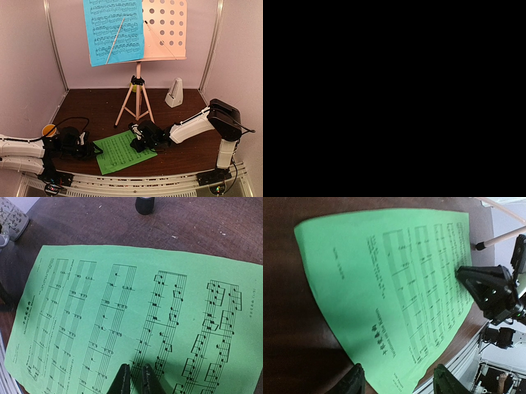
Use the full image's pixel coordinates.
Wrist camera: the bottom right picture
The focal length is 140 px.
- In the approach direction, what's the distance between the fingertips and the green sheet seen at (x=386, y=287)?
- About 4.5 centimeters
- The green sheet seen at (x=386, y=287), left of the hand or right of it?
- Left
